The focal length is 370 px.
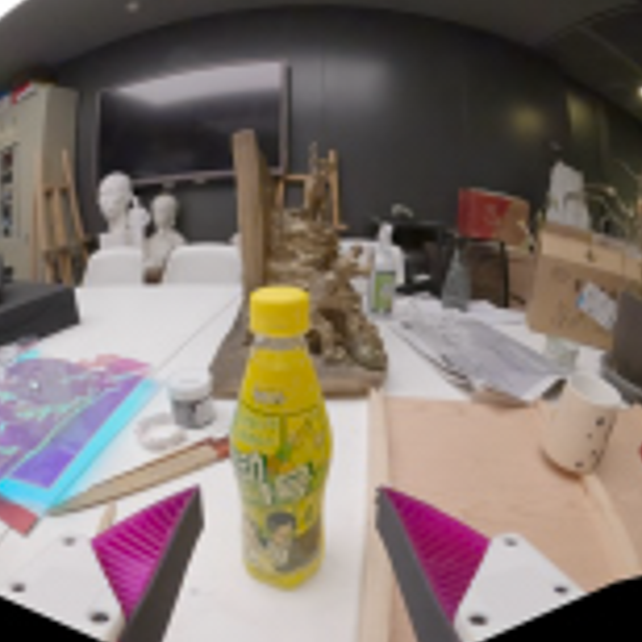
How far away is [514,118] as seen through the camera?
2153 millimetres

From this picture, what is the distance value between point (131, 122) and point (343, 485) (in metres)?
2.862

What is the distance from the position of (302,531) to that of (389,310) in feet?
2.285

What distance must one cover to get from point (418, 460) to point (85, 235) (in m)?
3.062

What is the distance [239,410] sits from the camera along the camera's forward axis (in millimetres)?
197

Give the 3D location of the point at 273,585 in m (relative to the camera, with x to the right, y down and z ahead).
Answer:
(-0.033, 0.201, 0.223)

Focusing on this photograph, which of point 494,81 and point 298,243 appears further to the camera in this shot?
point 494,81

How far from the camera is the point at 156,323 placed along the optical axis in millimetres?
824

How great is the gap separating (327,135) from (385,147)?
0.407 meters

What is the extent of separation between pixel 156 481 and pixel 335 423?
23.7 cm

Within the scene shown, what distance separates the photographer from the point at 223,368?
54.5 centimetres

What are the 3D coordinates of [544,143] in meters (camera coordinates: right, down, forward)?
(1.774, -1.438, 2.189)

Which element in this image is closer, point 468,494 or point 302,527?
point 302,527

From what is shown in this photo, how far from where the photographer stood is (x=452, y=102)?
216.4 centimetres

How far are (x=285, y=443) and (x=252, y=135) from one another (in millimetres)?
505

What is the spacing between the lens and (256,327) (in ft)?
0.601

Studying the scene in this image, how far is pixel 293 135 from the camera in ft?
7.545

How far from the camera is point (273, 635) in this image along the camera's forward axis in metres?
0.184

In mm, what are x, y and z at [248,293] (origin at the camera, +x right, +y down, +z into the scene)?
(-123, -47, 611)

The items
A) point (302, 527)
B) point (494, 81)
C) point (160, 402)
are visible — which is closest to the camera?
point (302, 527)

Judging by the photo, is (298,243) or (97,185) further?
(97,185)

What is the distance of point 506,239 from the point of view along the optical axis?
2001 millimetres

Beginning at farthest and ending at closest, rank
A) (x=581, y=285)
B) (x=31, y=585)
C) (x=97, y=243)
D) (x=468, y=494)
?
(x=97, y=243), (x=581, y=285), (x=468, y=494), (x=31, y=585)
